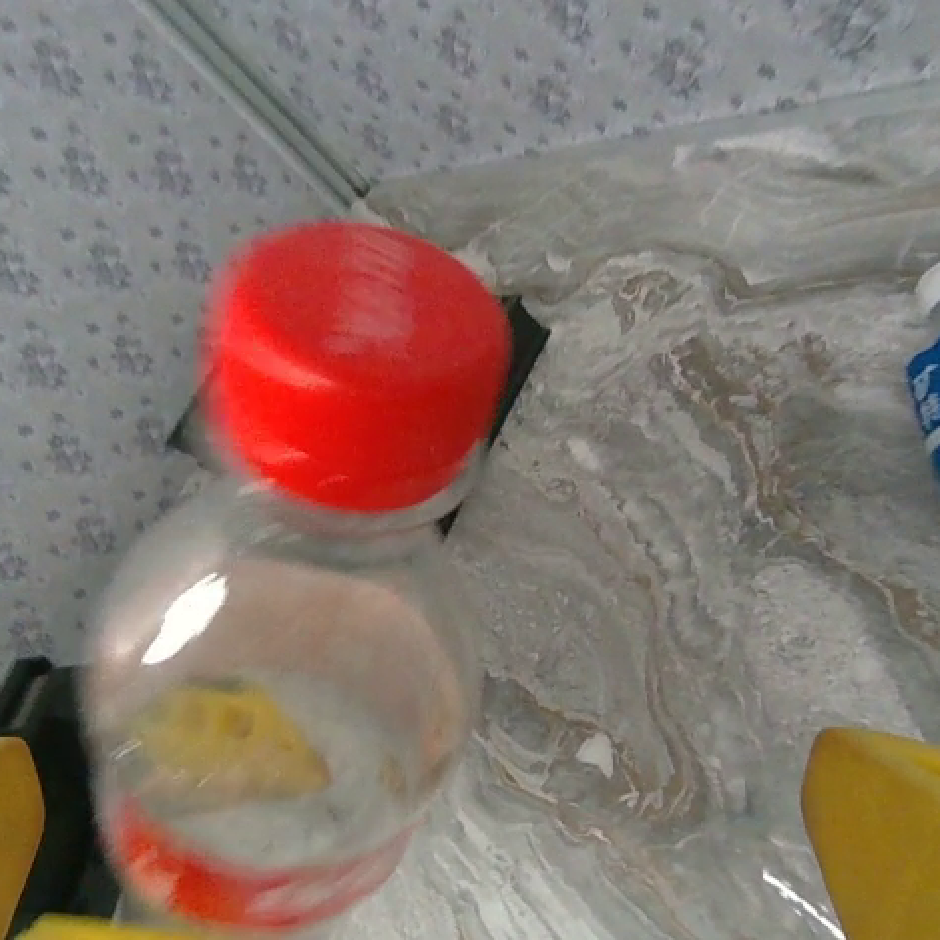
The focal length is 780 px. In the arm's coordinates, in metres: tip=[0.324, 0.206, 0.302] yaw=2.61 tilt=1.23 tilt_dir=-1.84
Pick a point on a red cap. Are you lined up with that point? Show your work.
Red cap: pixel (357, 343)
Where the gripper would land if lowered vertically: below the picture
Error right in the picture ≈ 0.022 m
Error up in the picture ≈ 0.026 m
Picture right, in the arm's axes = (cos(yaw), sin(yaw)) = (cos(2.61), sin(2.61)) = (-0.862, 0.507)
Picture up, in the arm's axes = (-sin(yaw), cos(yaw)) = (-0.507, -0.862)
Move = error right × picture right + error up × picture up = 0.022 × (-0.862, 0.507) + 0.026 × (-0.507, -0.862) = (-0.032, -0.011) m
Goal = tip + move = (0.324, 0.206) + (-0.032, -0.011) = (0.292, 0.195) m
Distance to move = √((-0.032)² + (-0.011)²) = 0.034 m
Lined up (within 0.02 m)? 0.034 ≥ 0.02, so no
